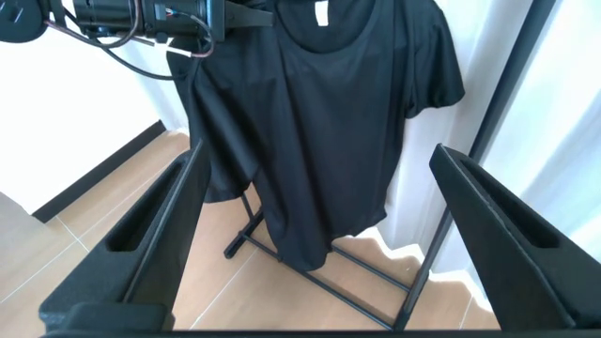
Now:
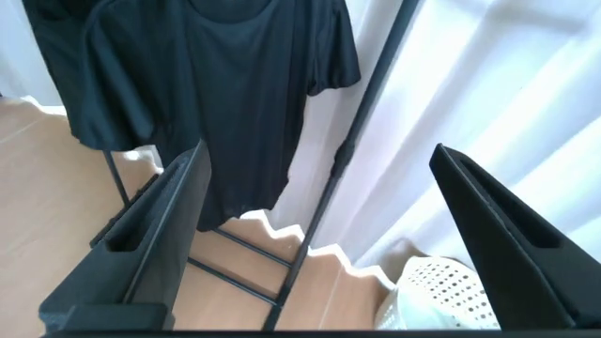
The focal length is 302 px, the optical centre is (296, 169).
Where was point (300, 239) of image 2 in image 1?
[419, 262]
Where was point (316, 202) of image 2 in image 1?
[436, 223]
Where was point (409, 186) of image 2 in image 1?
[561, 210]
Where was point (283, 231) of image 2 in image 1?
[400, 251]
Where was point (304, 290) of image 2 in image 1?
[426, 319]
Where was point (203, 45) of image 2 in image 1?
[301, 81]
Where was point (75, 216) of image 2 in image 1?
[213, 229]
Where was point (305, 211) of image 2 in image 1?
[425, 231]
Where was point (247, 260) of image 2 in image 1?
[362, 280]
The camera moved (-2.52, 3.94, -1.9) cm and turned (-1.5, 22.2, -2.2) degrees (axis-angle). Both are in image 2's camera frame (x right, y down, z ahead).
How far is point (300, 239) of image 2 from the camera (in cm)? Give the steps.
In image 1: (419, 262)
Lens distortion: small
Corrected for the turn = (419, 262) rotated by (1.5, -22.2, 2.2) degrees = (292, 249)
Parallax in y = 249 - 239 = 10 px
Pixels from centre = 249 - 169 = 80 px
Depth = (focal length * move down - pixels from centre * move ahead) / parallax = (302 * 3.94 - 80 * (-1.9)) / 10 = (1189.88 - (-152)) / 10 = 1341.88 / 10 = 134.2 cm
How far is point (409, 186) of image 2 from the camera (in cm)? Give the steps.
In image 1: (561, 210)
Lens distortion: too large to triangulate
Depth by eye ≈ 83.6 cm
